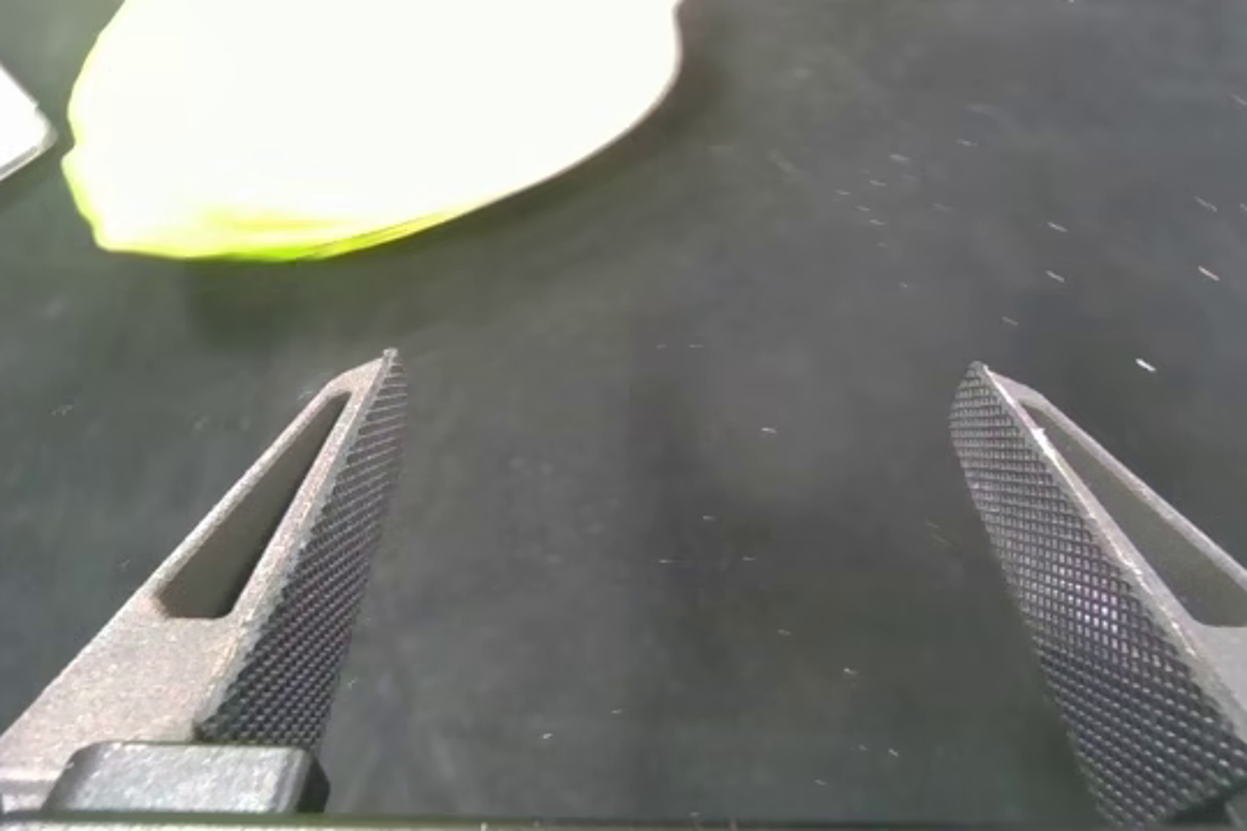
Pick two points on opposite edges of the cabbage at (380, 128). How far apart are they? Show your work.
Real size ≈ 14.8 cm
Endpoints: (72, 128), (630, 128)
Size in pixels = 630 - 72 = 558 px
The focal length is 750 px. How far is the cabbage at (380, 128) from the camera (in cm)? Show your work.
Depth = focal length × real size / size in pixels = 750 × 14.8 / 558 = 19.9 cm
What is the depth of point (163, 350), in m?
0.217
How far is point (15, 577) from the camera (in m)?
0.193
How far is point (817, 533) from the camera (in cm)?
19.8
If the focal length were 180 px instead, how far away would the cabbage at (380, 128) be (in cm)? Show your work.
Depth = focal length × real size / size in pixels = 180 × 14.8 / 558 = 4.8 cm
